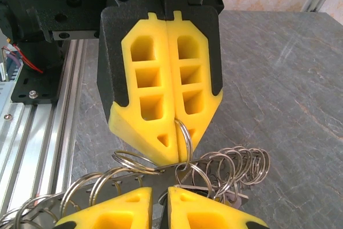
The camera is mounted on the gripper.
From the tips of the fingers, how far forward along the approach axis is the aluminium rail located at column 21, row 150? Use a full sentence.
Answer: Along where the gripper points, the separation between its tips and the aluminium rail located at column 21, row 150 is 184 millimetres.
Looking at the image, how far left or right of the fingertips is the aluminium rail located at column 21, row 150? Use a full sentence.
Answer: The lateral shift required before the jaws line up with the aluminium rail located at column 21, row 150 is 191 millimetres to the left.
